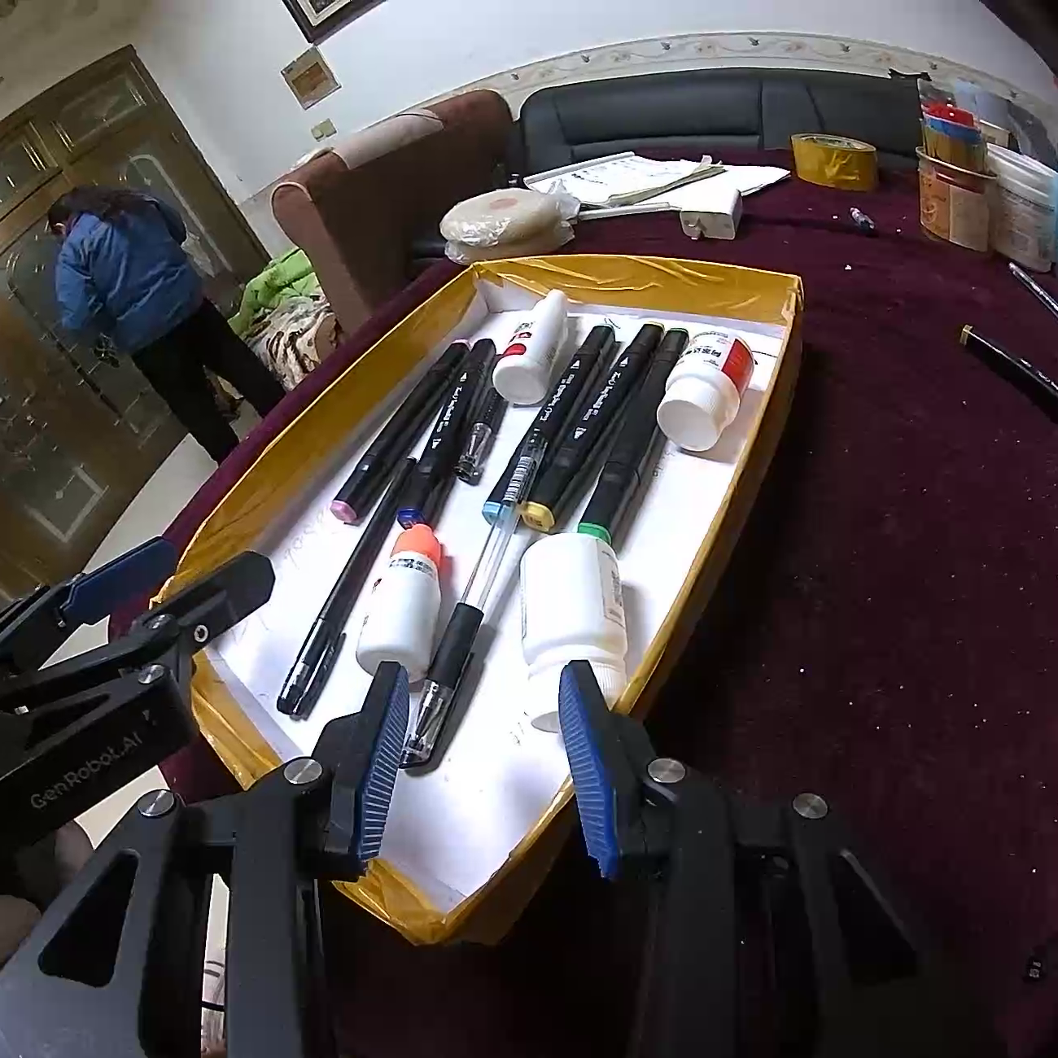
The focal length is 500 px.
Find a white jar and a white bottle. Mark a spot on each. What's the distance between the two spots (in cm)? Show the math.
White jar: pixel (570, 589), depth ≈ 15.0 cm
White bottle: pixel (403, 604), depth ≈ 17.8 cm
Gap across the image ≈ 5.5 cm
Depth gap = 17.8 − 15.0 = 2.8 cm
Distance = √(gap across the image² + depth gap²) = √(5.5² + 2.8²) = 6.2 cm
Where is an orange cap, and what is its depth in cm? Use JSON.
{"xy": [417, 538], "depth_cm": 21.0}
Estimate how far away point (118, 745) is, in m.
0.085
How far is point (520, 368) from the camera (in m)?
0.242
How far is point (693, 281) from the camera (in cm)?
23.3
